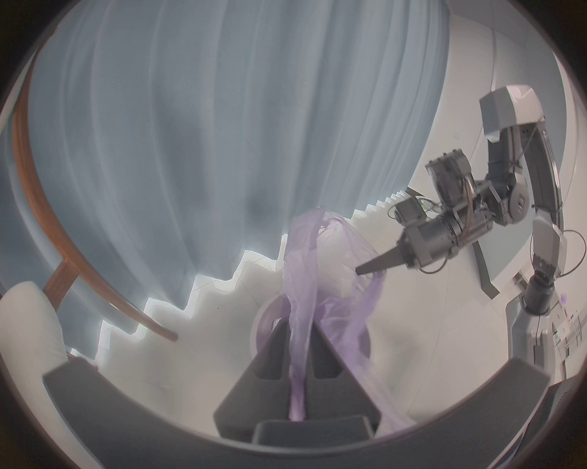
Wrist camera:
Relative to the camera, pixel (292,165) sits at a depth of 39.9 centimeters.
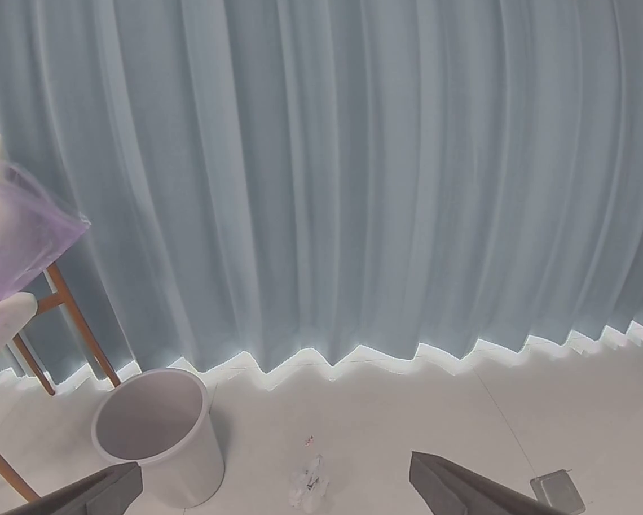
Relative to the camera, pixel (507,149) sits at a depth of 64.1 centimeters.
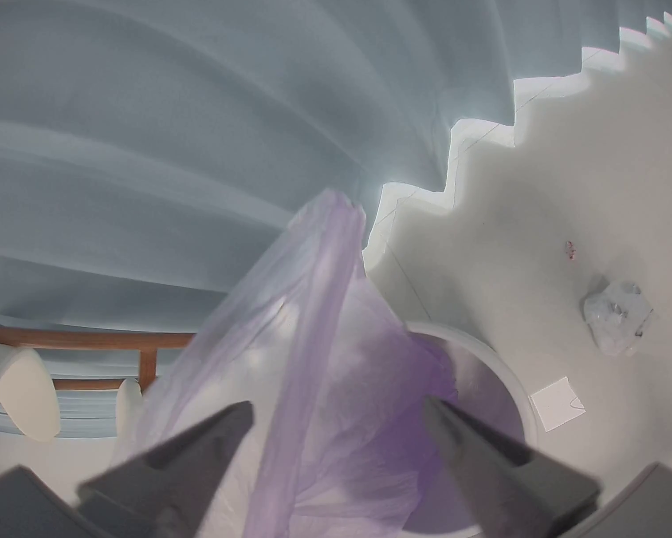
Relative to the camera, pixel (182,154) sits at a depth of 21.0 centimeters.
